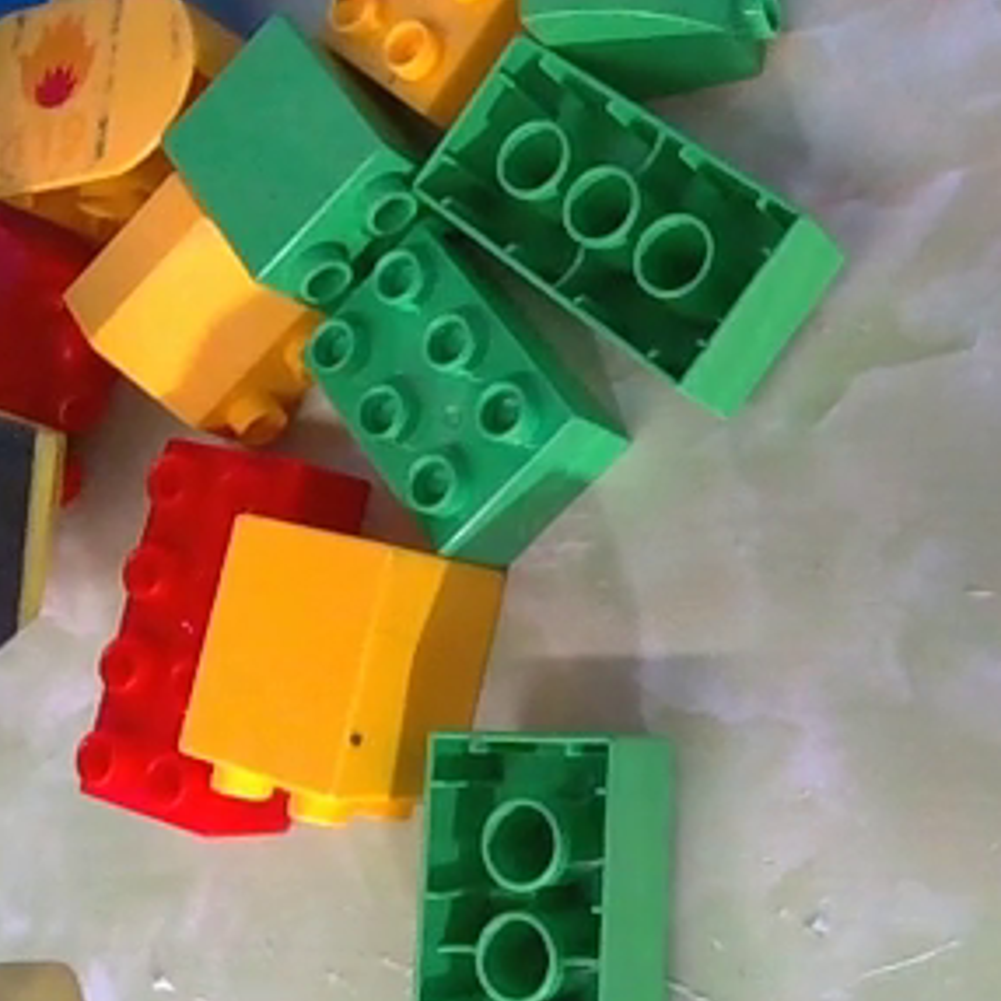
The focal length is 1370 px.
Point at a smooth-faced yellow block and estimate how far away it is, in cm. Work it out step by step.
Pixel: (351, 645)
Edges: (203, 645), (475, 713)
Size in the image = √((475 − 203)² + (713 − 645)²) = 280 px
True size ≈ 4.4 cm
Depth = focal length × true size ÷ size in the image = 1370 × 4.4 ÷ 280 = 21.5 cm
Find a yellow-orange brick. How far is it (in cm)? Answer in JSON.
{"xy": [428, 15], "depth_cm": 23.4}
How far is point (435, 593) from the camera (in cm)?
21.1
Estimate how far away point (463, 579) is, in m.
0.218
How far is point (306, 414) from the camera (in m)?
0.252
